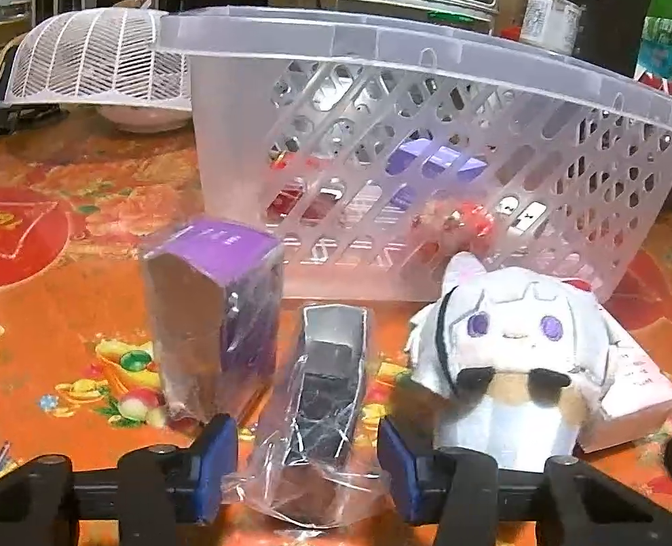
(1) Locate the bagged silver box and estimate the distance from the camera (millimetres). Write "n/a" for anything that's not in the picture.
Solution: (327, 388), 142 mm
